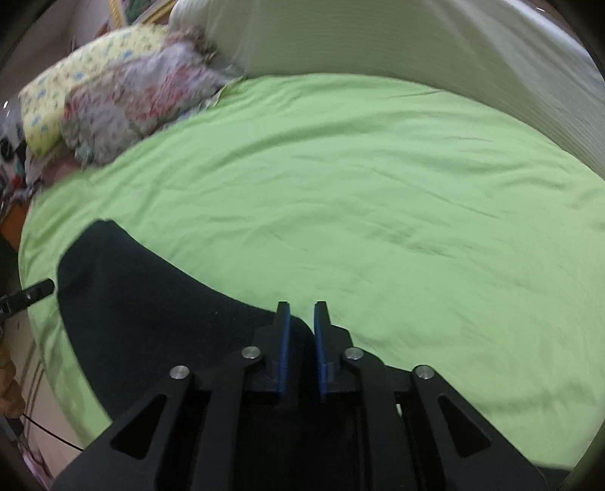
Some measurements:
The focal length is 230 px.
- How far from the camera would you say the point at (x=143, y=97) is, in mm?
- 332 mm.
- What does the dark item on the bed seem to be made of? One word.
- Fabric
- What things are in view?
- Green sheet, dark cloth, floral bedding, pale striped fabric, black gripper, part of a hand
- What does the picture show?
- A black gripper reaches toward a dark cloth on a bed with a light green sheet, with floral bedding piled at the far left corner.
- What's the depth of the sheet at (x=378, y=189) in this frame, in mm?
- 214 mm.
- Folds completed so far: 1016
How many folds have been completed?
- 1016 folds
